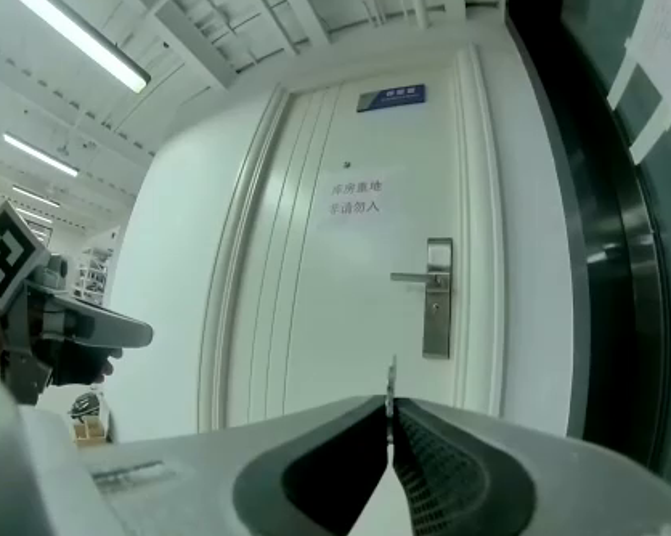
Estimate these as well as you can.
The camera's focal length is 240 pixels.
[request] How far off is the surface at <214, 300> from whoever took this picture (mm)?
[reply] 939
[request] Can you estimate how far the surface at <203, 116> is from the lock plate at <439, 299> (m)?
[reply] 2.141
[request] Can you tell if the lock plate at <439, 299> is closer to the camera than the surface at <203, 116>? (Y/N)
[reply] Y
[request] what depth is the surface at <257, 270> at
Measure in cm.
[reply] 93.1
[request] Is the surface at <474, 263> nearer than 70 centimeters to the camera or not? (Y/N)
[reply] Y
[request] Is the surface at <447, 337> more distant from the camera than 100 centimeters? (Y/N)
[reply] N
